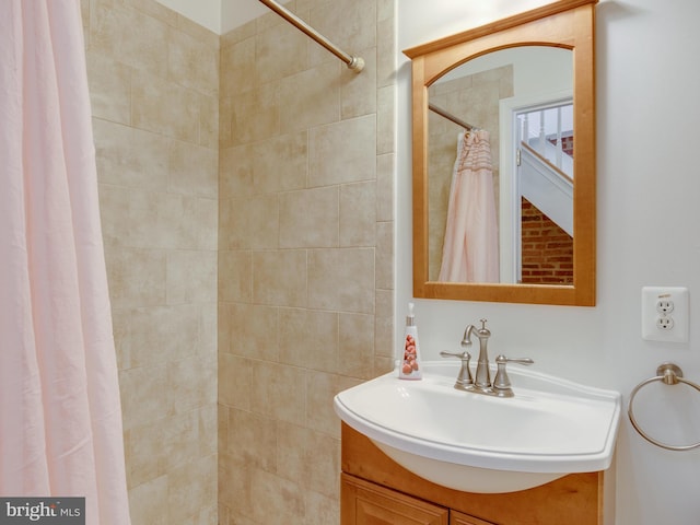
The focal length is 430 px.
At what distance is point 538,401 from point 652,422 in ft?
0.84

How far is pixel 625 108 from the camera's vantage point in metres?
1.09

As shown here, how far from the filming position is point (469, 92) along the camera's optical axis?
1.33 m

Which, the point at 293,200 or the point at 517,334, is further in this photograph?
the point at 293,200

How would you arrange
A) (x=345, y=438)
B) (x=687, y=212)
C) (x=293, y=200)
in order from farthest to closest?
(x=293, y=200), (x=345, y=438), (x=687, y=212)

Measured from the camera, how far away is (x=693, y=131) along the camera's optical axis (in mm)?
1008

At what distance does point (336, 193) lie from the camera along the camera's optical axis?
162 centimetres

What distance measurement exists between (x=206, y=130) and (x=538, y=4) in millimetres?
1434

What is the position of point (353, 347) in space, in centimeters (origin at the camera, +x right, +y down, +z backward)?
(1, 31, -157)

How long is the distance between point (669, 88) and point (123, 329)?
1.91m

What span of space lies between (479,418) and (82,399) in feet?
3.02

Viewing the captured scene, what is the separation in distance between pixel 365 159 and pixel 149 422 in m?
1.38

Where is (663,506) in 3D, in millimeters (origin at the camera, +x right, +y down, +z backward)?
(758, 592, -1037)

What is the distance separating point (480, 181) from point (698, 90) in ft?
1.79

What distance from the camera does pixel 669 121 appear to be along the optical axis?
1.04 metres

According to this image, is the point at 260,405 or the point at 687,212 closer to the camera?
the point at 687,212

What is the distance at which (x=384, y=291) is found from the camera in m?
1.49

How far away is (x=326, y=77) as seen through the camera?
165 cm

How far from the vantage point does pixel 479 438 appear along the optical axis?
1115 mm

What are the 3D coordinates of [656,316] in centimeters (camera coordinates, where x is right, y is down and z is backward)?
(75, 13, -104)

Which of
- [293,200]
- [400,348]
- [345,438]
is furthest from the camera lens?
[293,200]

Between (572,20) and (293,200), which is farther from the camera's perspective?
(293,200)

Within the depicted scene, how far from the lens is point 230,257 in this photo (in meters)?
1.98
